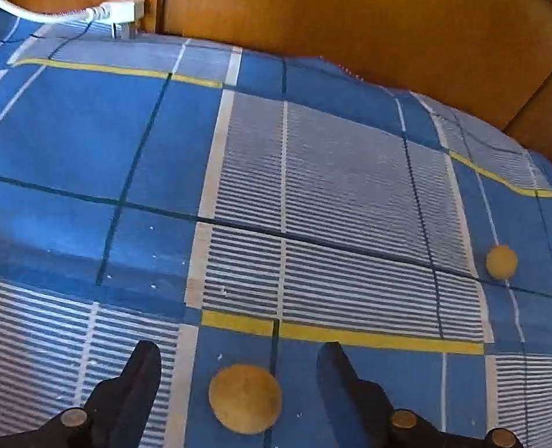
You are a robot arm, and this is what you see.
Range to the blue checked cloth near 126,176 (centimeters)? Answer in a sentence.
The blue checked cloth near 126,176 is at a depth of 16.7 cm.
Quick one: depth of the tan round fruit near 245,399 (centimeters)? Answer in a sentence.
The distance from the camera to the tan round fruit near 245,399 comes out to 11.5 cm.
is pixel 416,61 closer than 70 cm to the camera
Yes
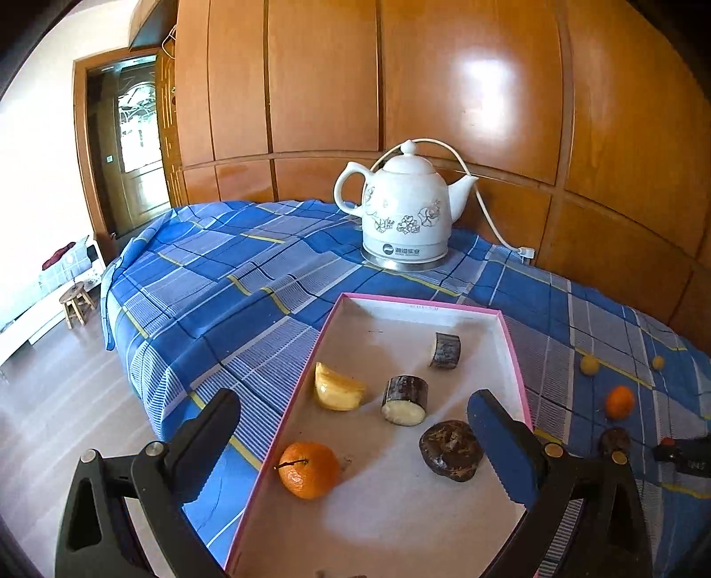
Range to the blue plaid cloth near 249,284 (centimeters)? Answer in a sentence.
The blue plaid cloth near 249,284 is at a depth of 38.7 cm.
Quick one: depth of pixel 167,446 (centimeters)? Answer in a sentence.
The distance from the camera to pixel 167,446 comes out to 6.1 cm.
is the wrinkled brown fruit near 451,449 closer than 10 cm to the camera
No
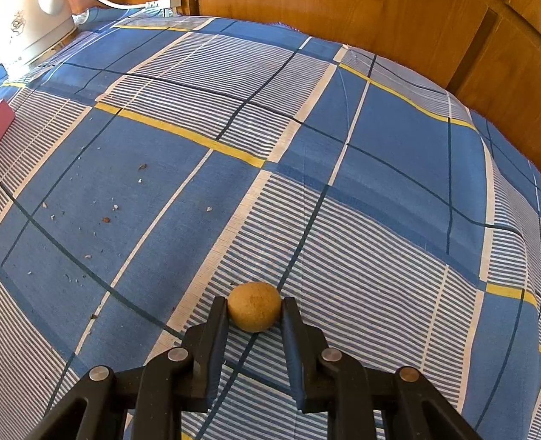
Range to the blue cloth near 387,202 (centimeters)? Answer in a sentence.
The blue cloth near 387,202 is at a depth of 15.8 cm.
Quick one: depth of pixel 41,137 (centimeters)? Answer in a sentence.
The distance from the camera to pixel 41,137 comes out to 16.0 cm.
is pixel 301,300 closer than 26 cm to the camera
Yes
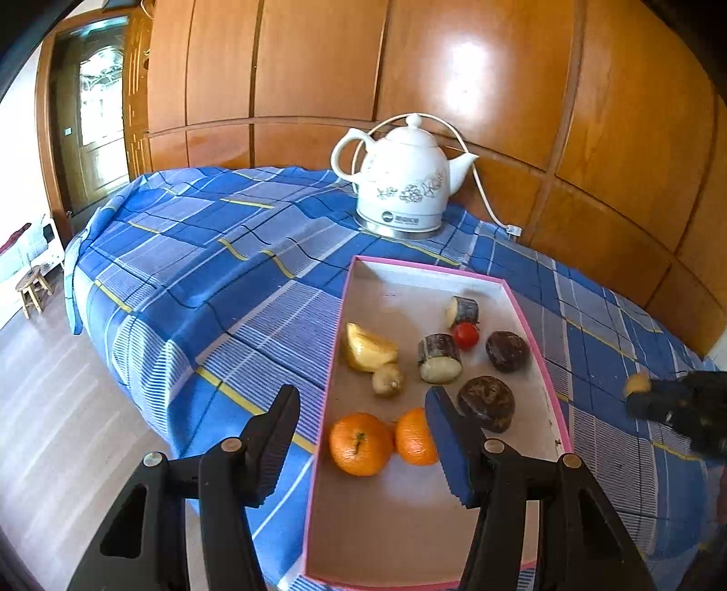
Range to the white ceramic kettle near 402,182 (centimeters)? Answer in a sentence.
The white ceramic kettle near 402,182 is at a depth of 36.8 cm.
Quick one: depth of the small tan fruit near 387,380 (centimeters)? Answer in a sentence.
The distance from the camera to the small tan fruit near 387,380 comes out to 20.1 cm.
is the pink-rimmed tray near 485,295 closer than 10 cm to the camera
No
